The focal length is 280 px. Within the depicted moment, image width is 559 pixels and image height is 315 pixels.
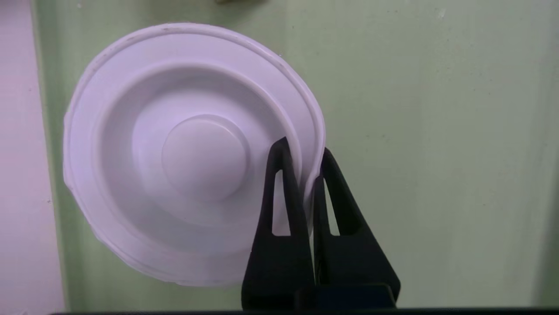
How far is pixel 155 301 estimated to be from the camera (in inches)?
6.91

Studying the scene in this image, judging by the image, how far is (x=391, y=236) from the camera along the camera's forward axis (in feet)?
0.493

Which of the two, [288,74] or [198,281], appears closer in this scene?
[288,74]

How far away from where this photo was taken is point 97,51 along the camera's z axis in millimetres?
154

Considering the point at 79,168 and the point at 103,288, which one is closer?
the point at 79,168

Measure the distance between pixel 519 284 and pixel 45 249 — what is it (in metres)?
0.279

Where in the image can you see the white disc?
(191, 153)

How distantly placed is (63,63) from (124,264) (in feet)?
0.403

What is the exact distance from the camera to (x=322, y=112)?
144mm

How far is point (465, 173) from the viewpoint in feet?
0.460

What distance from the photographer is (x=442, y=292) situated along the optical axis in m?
0.152

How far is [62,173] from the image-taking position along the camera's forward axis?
165mm

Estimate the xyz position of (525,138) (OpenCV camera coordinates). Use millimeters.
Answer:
(119, -10, 134)

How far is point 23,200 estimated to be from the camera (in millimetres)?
176

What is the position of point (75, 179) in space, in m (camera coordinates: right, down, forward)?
(-0.111, 0.011, 0.152)

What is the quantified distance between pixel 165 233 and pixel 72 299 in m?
0.079

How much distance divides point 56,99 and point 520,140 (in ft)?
0.802
